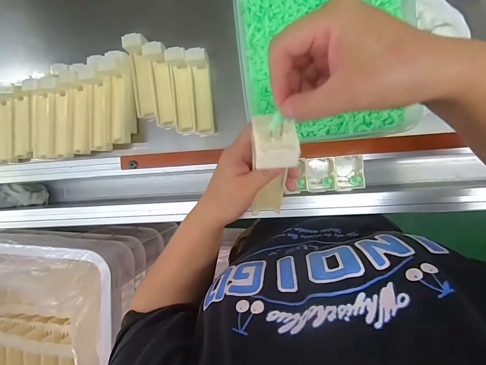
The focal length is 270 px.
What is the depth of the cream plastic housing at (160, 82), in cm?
50.2
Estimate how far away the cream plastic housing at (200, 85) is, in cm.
49.4
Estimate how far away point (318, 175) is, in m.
0.356
